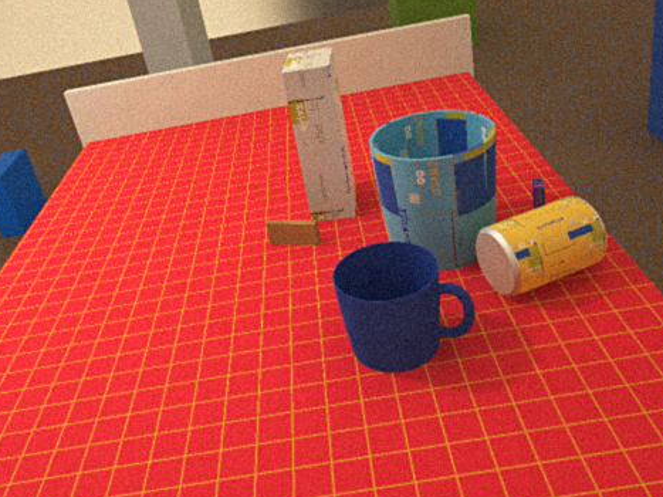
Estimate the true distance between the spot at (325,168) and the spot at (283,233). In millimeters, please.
Approx. 99 mm.
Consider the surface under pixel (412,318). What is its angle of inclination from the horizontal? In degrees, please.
Approx. 87°.
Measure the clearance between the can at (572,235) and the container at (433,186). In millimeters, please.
Approx. 19 mm.
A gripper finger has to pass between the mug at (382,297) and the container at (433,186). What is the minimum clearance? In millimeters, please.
Approx. 69 mm.
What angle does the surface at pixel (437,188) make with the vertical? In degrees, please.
Approx. 2°.
